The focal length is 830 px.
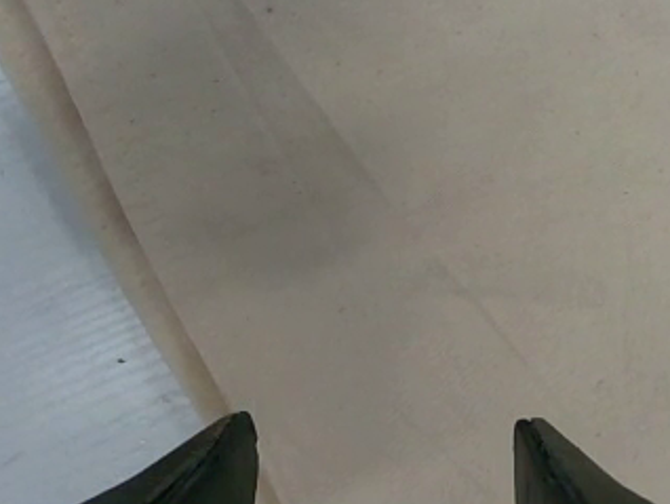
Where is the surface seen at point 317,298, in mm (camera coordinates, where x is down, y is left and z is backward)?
(12, 4, -213)

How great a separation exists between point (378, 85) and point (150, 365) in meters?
0.09

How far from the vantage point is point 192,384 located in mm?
216

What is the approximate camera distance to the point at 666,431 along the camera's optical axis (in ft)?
0.81

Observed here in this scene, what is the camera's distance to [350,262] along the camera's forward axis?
0.693ft

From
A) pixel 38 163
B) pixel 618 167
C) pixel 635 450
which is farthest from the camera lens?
pixel 635 450

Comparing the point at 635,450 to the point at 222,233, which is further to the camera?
the point at 635,450

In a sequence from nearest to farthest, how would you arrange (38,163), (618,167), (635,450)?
(38,163) < (618,167) < (635,450)

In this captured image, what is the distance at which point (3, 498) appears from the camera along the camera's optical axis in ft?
0.72

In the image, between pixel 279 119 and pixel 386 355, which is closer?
pixel 279 119

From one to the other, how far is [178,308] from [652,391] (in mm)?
141

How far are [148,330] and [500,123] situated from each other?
0.10 metres

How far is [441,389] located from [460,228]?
46mm

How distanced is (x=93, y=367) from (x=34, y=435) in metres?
0.02

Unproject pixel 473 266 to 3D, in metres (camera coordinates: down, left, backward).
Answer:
(0.004, -0.036, -0.217)

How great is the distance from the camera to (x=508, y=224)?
215 mm

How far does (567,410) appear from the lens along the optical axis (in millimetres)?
238

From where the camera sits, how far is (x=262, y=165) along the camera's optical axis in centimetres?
20.0

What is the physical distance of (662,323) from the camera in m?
0.23

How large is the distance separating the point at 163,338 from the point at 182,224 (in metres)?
0.03

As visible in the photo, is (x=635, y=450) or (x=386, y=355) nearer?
(x=386, y=355)

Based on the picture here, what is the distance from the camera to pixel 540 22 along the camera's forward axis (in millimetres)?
199

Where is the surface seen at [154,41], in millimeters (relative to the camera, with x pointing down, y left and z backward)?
(-45, 38, -188)
